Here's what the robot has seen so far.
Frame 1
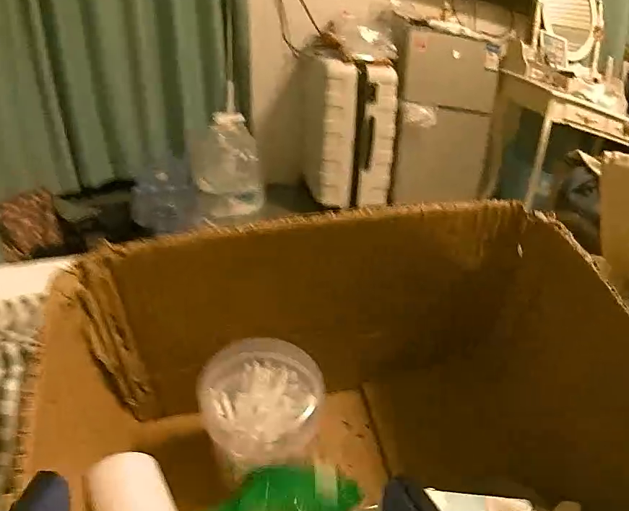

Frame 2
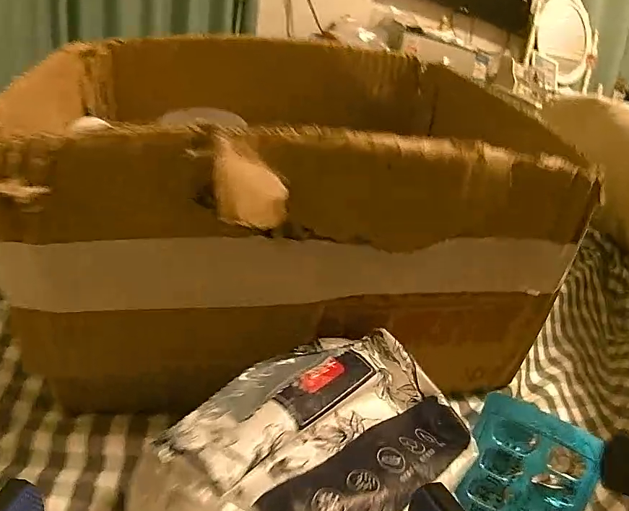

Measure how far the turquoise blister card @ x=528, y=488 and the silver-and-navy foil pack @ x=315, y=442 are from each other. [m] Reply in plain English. Estimated: 0.11 metres.
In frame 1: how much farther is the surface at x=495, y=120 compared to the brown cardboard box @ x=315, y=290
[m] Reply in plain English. That's about 1.59 metres.
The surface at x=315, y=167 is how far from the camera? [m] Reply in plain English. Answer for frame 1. Roughly 1.74 metres from the viewpoint.
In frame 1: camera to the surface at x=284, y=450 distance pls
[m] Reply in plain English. Maybe 0.20 metres.
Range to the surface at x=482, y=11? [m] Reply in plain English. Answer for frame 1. The camera is 1.71 metres from the surface at x=482, y=11.
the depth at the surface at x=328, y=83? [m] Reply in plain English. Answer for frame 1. It's roughly 1.46 metres from the lens.
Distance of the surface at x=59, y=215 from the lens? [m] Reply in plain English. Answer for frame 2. That's 0.12 metres.
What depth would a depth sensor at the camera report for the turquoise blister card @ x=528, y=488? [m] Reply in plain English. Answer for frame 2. Around 0.16 metres.
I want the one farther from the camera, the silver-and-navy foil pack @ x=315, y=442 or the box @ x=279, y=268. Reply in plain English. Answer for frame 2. That's the box.
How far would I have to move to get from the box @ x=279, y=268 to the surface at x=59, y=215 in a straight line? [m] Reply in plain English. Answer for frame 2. That's roughly 0.07 metres.
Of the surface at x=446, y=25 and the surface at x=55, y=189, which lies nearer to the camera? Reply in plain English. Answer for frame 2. Should be the surface at x=55, y=189.
